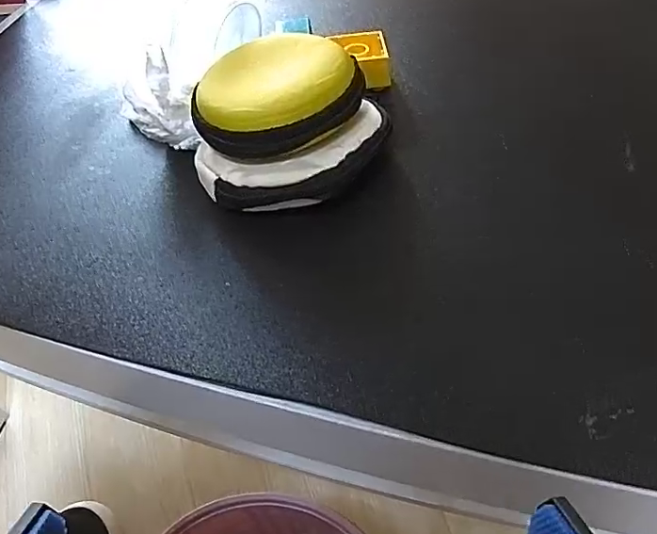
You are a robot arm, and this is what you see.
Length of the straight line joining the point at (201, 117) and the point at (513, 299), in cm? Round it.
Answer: I get 15 cm.
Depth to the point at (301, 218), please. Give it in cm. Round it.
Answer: Around 25 cm.
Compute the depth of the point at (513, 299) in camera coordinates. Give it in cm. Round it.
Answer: Roughly 21 cm from the viewpoint.
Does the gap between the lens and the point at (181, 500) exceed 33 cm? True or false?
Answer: True.
